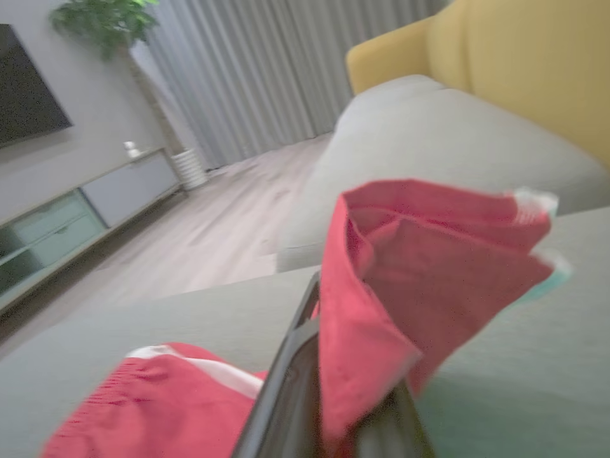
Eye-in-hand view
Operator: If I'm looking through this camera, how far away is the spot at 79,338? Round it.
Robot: 0.44m.
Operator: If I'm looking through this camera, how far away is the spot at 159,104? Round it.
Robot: 3.35m.
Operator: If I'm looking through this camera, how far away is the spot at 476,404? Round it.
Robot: 0.16m.
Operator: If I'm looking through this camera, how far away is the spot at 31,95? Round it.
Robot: 2.28m.
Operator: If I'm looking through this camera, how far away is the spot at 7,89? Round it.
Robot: 2.15m.
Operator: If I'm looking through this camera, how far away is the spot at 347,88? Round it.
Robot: 3.39m.
